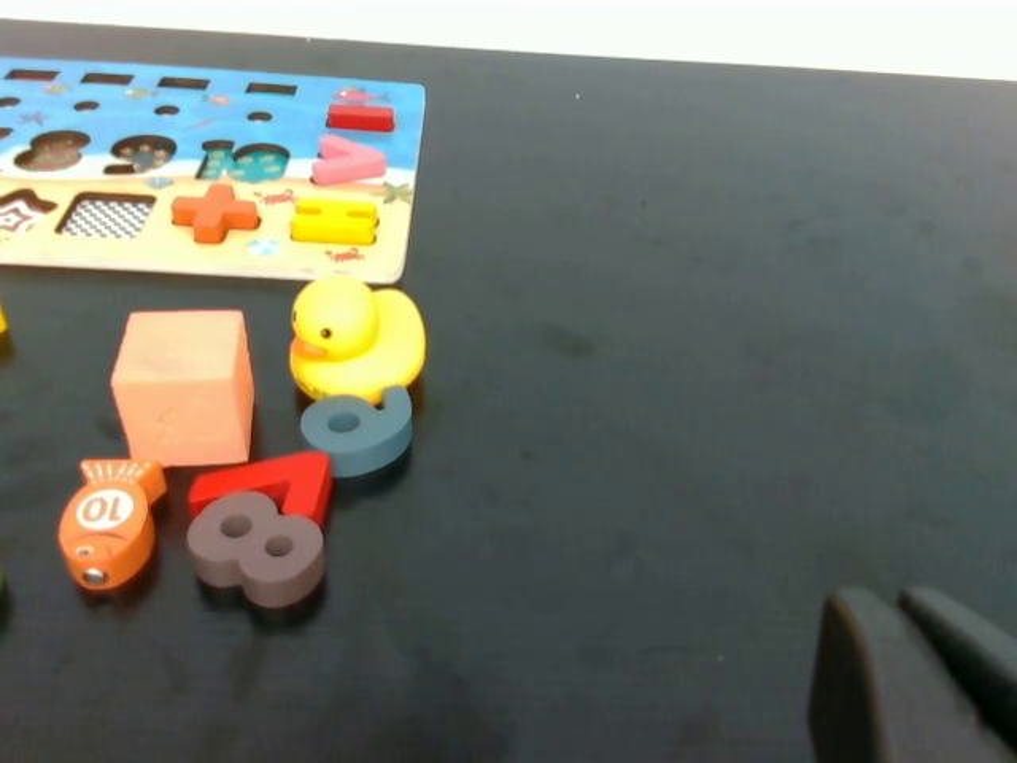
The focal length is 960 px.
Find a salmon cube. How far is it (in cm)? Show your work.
Pixel: (185, 387)
Edges: (180, 310), (183, 465)
Span in pixels = √((183 − 180)² + (465 − 310)²) = 155 px
Physical span ≈ 5.1 cm
Distance from the camera = focal length × physical span / span in pixels = 960 × 5.1 / 155 = 31.6 cm
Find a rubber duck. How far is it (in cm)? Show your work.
Pixel: (358, 337)
Edges: (293, 334), (424, 345)
Span in pixels = √((424 − 293)² + (345 − 334)²) = 131 px
Physical span ≈ 4.6 cm
Distance from the camera = focal length × physical span / span in pixels = 960 × 4.6 / 131 = 33.7 cm
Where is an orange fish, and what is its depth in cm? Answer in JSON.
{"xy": [110, 522], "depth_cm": 27.4}
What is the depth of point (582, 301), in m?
0.40
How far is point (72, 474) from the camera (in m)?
0.30
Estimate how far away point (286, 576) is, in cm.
26.0
